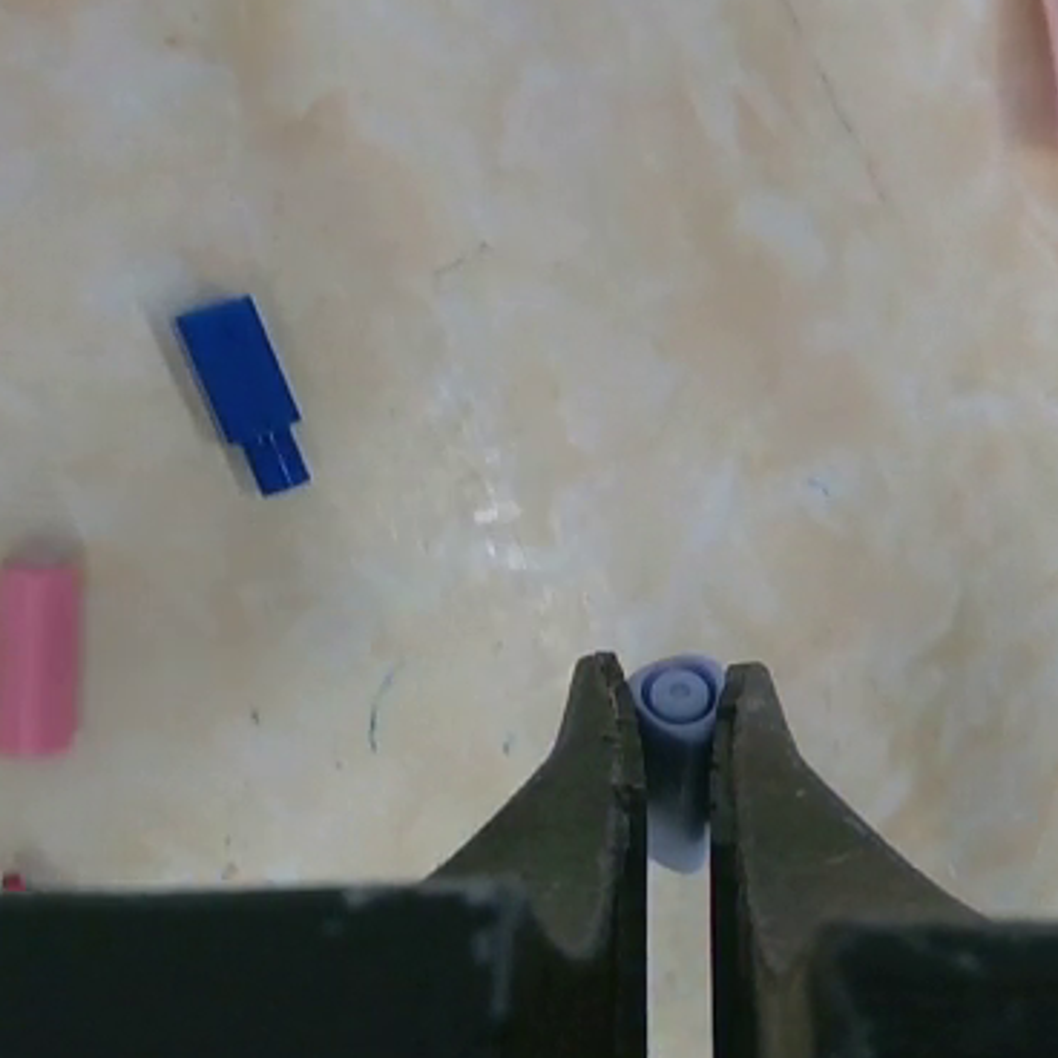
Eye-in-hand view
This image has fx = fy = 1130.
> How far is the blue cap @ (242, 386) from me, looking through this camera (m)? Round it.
0.19 m
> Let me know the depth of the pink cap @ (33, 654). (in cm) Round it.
18 cm
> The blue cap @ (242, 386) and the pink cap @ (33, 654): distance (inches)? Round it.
2 in
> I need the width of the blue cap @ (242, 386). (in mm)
14 mm
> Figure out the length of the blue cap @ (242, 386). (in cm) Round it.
3 cm
